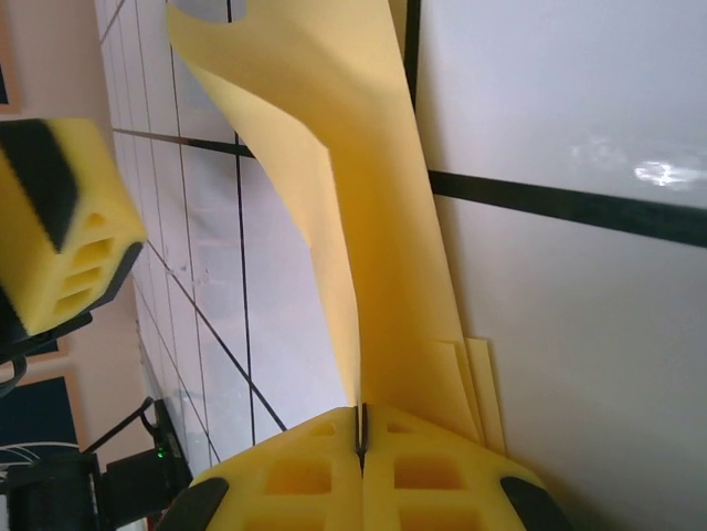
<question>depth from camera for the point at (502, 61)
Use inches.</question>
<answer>2.4</answer>
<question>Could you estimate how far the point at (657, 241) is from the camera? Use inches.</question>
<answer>1.9</answer>
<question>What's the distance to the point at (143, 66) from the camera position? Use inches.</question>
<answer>12.2</answer>
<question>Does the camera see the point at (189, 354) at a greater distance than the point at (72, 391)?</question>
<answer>No.</answer>
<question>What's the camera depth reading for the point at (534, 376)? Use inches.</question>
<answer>2.6</answer>
